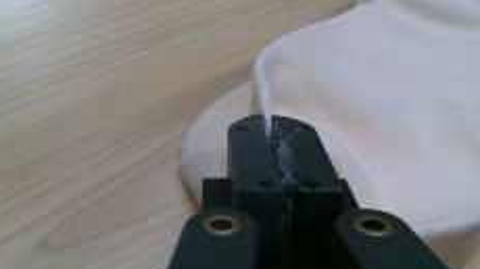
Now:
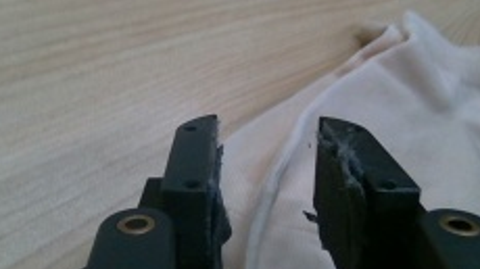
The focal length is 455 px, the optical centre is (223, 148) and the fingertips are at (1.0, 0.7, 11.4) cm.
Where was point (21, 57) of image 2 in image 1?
[55, 67]
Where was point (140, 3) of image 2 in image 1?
[149, 15]
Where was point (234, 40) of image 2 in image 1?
[232, 32]
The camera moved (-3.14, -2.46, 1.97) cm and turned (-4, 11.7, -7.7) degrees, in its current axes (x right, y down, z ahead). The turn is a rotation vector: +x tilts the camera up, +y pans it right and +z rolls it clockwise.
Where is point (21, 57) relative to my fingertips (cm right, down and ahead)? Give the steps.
Same point in image 1: (55, 67)
Lens distortion: small
With the camera's turn undone = (55, 67) rotated by (4, -11.7, 7.7) degrees = (-48, -8)
Parallax in x = -48 − 21 = -69 px
Pixels from centre = -48 − 223 = -271 px
Depth = (focal length × move right − pixels from centre × move ahead) ÷ parallax = (455 × (-3.14) − (-271) × 1.97) ÷ (-69) = (-1428.7 − (-533.87)) ÷ (-69) = -894.83 ÷ (-69) = 13.0 cm
Right of the camera = (x − centre x) × depth ÷ focal length = (21 − 223) × 13.0 ÷ 455 = -5.8 cm
Down from the camera = (y − centre y) × depth ÷ focal length = (57 − 148) × 13.0 ÷ 455 = -2.6 cm
From the fingertips = (right, down, depth) − fingertips = (-5.8, -2.6, 13.0) − (1.0, 0.7, 11.4) = (-6.8, -3.3, 1.6) cm
Between the fingers? no
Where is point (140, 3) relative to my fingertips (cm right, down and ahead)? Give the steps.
Same point in image 1: (149, 15)
Lens distortion: small
With the camera's turn undone = (149, 15) rotated by (4, -11.7, 7.7) degrees = (69, -44)
Parallax in x = 69 − 140 = -71 px
Pixels from centre = 69 − 223 = -154 px
Depth = (focal length × move right − pixels from centre × move ahead) ÷ parallax = (455 × (-3.14) − (-154) × 1.97) ÷ (-71) = (-1428.7 − (-303.38)) ÷ (-71) = -1125.32 ÷ (-71) = 15.8 cm
Right of the camera = (x − centre x) × depth ÷ focal length = (140 − 223) × 15.8 ÷ 455 = -2.9 cm
Down from the camera = (y − centre y) × depth ÷ focal length = (3 − 148) × 15.8 ÷ 455 = -5.0 cm
From the fingertips = (right, down, depth) − fingertips = (-2.9, -5.0, 15.8) − (1.0, 0.7, 11.4) = (-3.9, -5.7, 4.4) cm
Between the fingers? no
